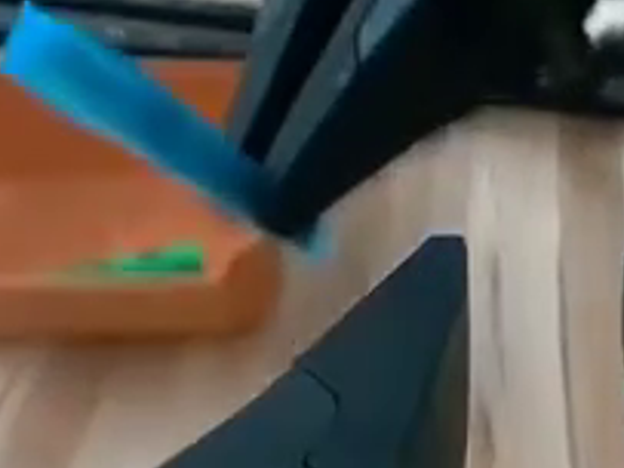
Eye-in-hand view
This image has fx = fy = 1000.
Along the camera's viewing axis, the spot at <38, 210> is 24in out.
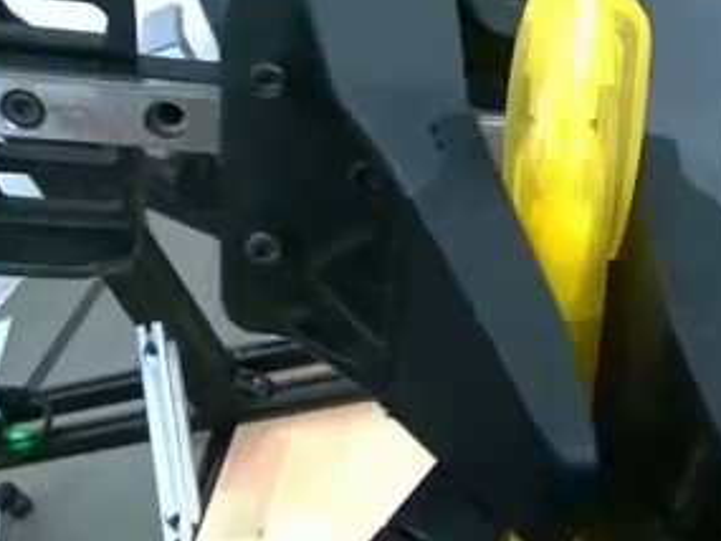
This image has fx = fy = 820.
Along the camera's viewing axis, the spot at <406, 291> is 4in out.
